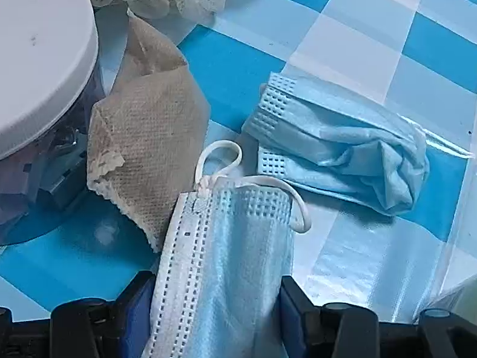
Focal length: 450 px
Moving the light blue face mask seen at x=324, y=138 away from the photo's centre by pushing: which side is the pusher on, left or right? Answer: left
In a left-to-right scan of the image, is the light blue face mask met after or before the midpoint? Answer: after
